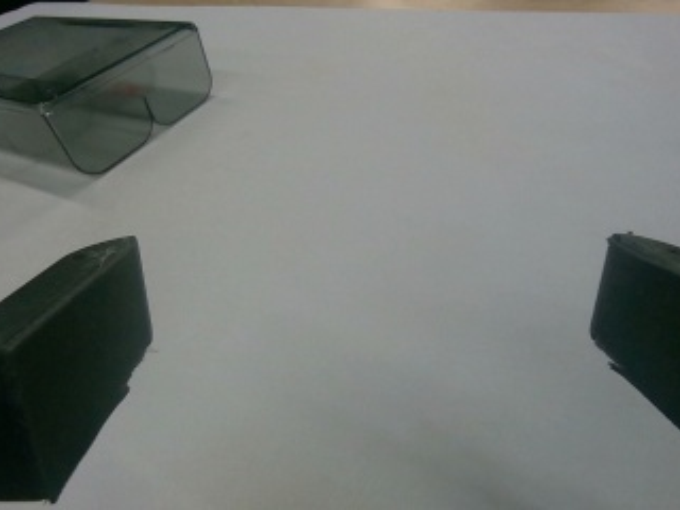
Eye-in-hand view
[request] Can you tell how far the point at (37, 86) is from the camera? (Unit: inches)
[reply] Around 10.2in.
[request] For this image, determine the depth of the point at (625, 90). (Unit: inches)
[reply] I'd say 10.3in.
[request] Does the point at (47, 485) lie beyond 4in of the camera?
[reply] no
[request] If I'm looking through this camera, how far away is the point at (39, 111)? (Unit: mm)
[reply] I'd estimate 236mm.
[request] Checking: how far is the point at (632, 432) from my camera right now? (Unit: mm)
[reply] Looks like 126mm.
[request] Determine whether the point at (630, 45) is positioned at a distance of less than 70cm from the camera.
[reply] yes
